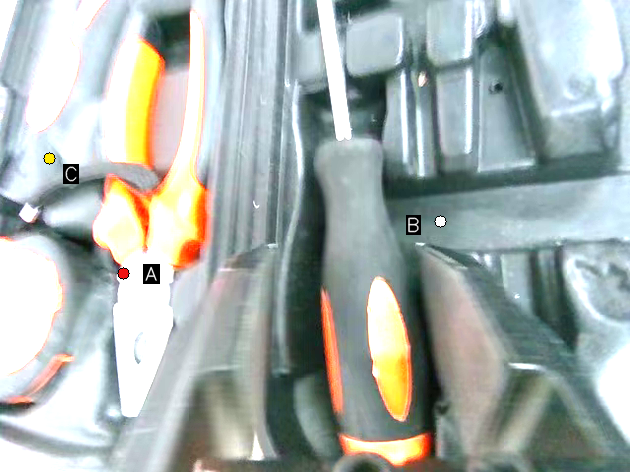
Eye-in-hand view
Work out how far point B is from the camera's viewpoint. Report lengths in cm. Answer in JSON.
{"answer_cm": 10.6}
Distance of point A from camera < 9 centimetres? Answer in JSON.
{"answer": false}
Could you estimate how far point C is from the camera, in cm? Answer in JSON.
{"answer_cm": 14.4}
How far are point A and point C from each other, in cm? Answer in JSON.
{"answer_cm": 5.8}
